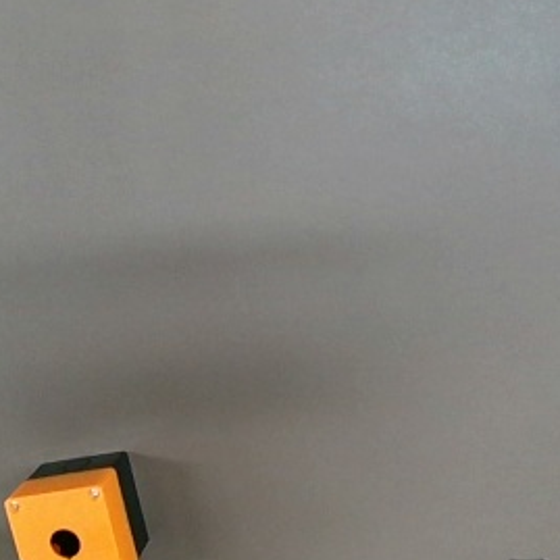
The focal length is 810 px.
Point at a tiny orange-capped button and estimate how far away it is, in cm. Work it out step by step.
Pixel: (75, 515)
Edges: (15, 542), (140, 512)
Size in pixels = √((140 - 15)² + (542 - 512)²) = 129 px
True size ≈ 8.9 cm
Depth = focal length · true size / size in pixels = 810 · 8.9 / 129 = 55.9 cm
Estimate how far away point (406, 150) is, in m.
0.56
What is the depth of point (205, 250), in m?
0.58
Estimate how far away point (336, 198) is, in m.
0.57
